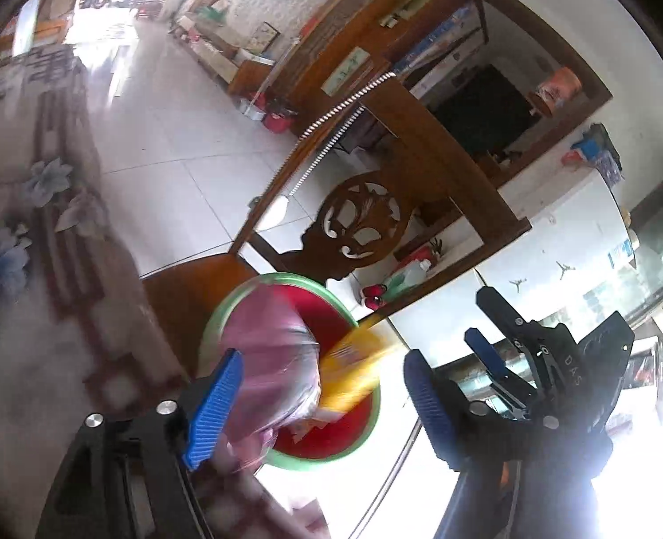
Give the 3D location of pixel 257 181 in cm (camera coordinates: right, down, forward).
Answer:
(-42.5, -51.6, 149.7)

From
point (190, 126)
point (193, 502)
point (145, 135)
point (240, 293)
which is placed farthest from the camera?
point (190, 126)

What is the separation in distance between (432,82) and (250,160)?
2.097 metres

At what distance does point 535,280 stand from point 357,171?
1864mm

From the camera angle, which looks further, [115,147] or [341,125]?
[115,147]

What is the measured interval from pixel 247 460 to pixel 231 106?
7.523ft

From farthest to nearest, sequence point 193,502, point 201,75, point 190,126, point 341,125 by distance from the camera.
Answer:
point 201,75, point 190,126, point 341,125, point 193,502

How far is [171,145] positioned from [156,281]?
116.8 centimetres

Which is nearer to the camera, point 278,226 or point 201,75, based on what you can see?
point 278,226

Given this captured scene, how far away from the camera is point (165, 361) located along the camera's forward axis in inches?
5.92

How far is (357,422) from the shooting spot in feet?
1.048

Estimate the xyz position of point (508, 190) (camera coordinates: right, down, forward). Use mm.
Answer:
(1120, -516, 1421)

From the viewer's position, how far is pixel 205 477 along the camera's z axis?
0.117 metres

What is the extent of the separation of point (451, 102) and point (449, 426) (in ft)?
12.408

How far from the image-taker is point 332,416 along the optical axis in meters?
0.290

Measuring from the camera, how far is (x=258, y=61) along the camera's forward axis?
1.724 m

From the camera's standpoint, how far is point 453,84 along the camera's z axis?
2427mm

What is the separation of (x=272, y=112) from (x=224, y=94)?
522mm

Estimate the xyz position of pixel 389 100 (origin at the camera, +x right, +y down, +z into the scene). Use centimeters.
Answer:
(10.4, -30.3, 41.1)

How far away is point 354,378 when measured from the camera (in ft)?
0.941

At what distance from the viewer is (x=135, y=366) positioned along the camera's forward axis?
0.428 feet

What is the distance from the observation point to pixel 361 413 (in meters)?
0.332

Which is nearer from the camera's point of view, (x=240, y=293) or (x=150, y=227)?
(x=240, y=293)
